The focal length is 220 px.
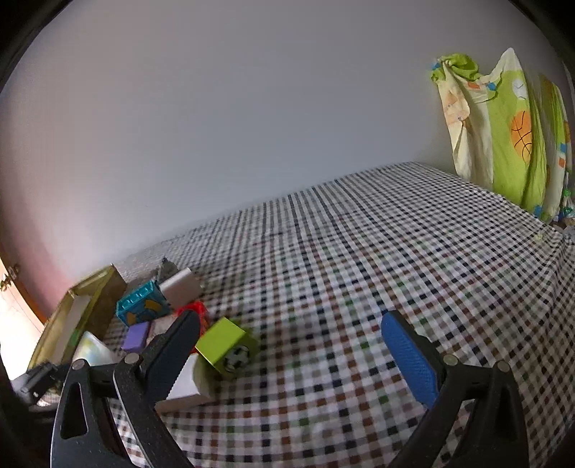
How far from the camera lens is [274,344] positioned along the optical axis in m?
0.18

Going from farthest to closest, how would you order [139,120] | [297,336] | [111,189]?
1. [111,189]
2. [139,120]
3. [297,336]

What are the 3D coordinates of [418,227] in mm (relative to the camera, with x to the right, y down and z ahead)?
(172, -25, 259)

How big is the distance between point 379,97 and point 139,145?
56.9 centimetres

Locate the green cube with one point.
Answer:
(226,347)

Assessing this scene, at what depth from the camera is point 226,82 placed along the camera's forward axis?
0.35 meters

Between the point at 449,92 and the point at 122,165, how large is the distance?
0.84 m

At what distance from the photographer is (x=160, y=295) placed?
9.31 inches

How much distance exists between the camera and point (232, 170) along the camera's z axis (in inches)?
17.65

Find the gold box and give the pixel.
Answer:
[86,309]

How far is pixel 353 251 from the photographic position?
0.26m

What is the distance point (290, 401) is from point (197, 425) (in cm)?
8.1

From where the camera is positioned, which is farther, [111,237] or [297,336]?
[111,237]

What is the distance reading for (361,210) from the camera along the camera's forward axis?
33.8cm

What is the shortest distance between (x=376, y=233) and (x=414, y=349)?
224mm

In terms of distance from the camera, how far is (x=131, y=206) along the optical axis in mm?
440

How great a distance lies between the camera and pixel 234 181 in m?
0.46

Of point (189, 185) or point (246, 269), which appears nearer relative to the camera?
point (246, 269)

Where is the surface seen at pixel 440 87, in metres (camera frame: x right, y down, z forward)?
(0.406, -0.429, 0.373)
